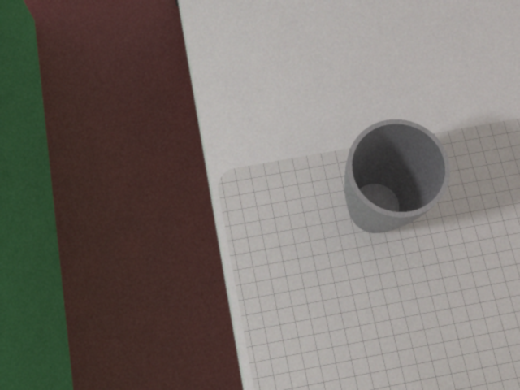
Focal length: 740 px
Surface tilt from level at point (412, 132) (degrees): 87
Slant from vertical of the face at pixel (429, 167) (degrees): 6
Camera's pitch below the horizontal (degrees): 73
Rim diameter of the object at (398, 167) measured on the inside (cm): 6.4
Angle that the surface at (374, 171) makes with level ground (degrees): 80
